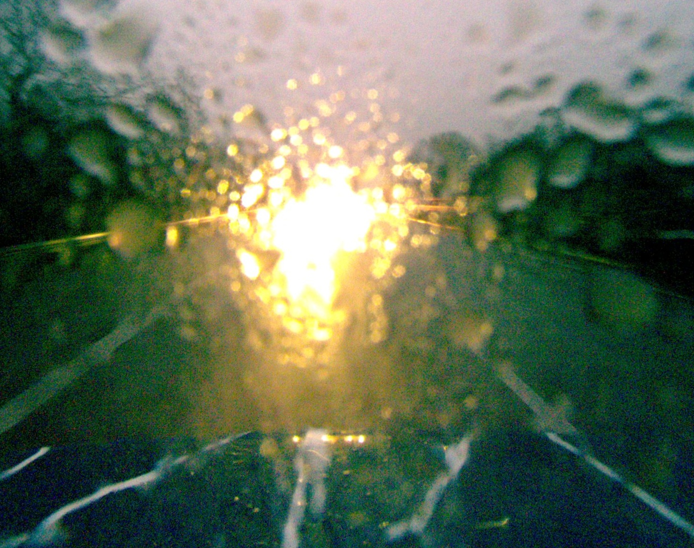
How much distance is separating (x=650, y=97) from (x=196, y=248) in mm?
66482

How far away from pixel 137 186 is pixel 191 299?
19.8 m

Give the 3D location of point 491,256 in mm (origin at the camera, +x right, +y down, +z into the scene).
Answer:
(3717, -524, 12182)

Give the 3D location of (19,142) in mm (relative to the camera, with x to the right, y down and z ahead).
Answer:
(-27573, -10973, 35589)

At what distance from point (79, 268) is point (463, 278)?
31.7 ft

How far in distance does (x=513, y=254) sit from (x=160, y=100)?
200 ft

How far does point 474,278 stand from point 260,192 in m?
68.3

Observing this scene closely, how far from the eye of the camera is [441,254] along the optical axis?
12682 millimetres

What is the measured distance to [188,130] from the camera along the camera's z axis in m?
69.2

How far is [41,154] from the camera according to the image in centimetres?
4526

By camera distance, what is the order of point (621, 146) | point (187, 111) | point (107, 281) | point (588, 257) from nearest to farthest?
point (107, 281)
point (588, 257)
point (621, 146)
point (187, 111)

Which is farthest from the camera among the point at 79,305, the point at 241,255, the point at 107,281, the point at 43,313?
the point at 241,255

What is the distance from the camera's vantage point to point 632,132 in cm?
4807

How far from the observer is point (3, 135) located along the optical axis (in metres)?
37.5

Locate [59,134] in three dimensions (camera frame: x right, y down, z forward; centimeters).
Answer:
(-2881, -1387, 4249)

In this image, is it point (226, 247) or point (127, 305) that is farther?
point (226, 247)

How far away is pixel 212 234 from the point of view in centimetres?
2312

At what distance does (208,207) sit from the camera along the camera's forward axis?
41.2m

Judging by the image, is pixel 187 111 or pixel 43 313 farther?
pixel 187 111

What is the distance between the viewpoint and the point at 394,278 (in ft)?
31.4

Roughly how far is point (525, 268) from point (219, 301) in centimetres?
657

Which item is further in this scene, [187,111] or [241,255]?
[187,111]

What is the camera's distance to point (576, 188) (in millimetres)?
58944
